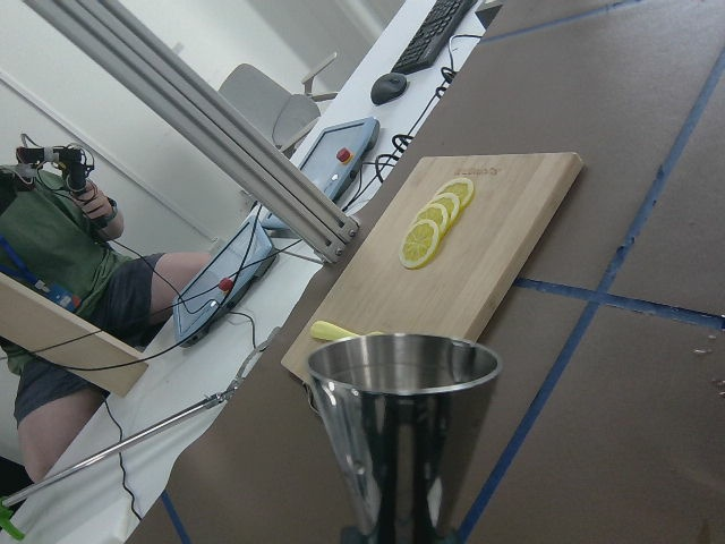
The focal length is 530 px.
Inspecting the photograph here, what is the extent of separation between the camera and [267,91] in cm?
222.4

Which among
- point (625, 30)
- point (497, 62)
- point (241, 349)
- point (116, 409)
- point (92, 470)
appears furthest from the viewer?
point (116, 409)

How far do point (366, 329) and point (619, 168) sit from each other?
0.959ft

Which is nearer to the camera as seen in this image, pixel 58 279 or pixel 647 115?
pixel 647 115

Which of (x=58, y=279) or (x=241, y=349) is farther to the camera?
(x=58, y=279)

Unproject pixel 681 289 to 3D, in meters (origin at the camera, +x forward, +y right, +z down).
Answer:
(0.380, 0.230, 0.010)

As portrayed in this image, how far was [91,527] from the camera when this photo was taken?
2.988ft

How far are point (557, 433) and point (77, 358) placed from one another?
3.534ft

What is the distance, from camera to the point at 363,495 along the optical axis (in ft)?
0.470

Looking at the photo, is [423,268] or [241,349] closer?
[423,268]

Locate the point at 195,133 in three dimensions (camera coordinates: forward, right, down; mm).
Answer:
(595, -189, -160)

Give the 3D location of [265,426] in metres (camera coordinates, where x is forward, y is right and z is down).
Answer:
(0.611, -0.113, 0.176)

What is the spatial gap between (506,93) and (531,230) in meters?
0.284

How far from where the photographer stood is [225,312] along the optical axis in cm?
110.6

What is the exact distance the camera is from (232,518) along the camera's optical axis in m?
0.553

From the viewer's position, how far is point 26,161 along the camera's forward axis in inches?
42.39

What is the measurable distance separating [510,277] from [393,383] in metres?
0.326

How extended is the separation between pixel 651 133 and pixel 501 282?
0.648 feet

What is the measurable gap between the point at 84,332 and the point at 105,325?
13.84 inches

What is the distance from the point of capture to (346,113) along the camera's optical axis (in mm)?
1354

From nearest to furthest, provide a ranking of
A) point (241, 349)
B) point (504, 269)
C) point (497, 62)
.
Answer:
point (504, 269) < point (497, 62) < point (241, 349)

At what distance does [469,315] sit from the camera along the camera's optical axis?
0.480 metres

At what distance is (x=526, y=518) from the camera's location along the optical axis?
356 millimetres
